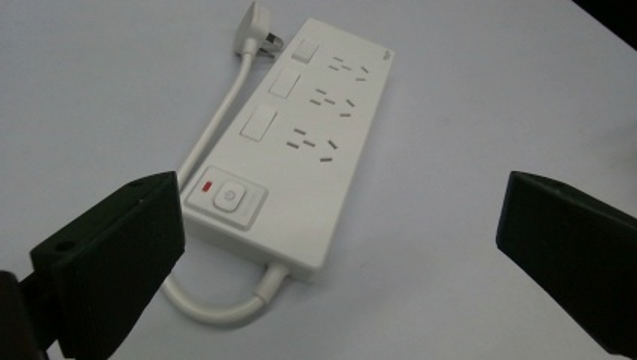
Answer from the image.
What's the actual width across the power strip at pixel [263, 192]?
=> 8.3 centimeters
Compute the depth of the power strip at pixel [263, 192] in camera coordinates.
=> 18.6 centimeters
